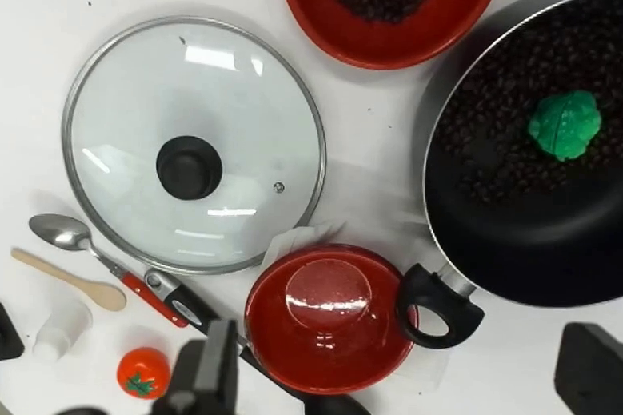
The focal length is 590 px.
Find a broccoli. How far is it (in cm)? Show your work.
Pixel: (565, 125)
Edges: (557, 94), (573, 159)
Size in pixels = √((573 - 557)² + (159 - 94)²) = 67 px
True size ≈ 5.4 cm
Depth = focal length · true size / size in pixels = 590 · 5.4 / 67 = 47.6 cm
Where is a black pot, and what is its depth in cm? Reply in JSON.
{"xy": [613, 243], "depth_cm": 54.2}
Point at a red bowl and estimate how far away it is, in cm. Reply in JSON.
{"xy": [349, 363], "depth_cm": 60.8}
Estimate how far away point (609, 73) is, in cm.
49.3
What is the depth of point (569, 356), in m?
0.156
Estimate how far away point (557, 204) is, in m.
0.555
